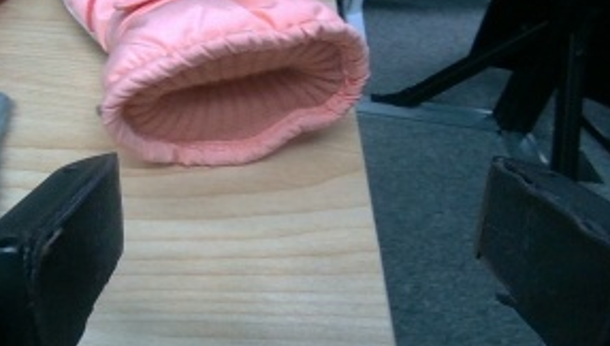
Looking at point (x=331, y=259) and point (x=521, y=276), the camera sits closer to point (x=521, y=276).
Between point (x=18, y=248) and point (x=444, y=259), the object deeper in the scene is point (x=444, y=259).
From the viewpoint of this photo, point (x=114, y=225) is 0.09 m away.
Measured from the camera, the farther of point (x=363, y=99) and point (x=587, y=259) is point (x=363, y=99).
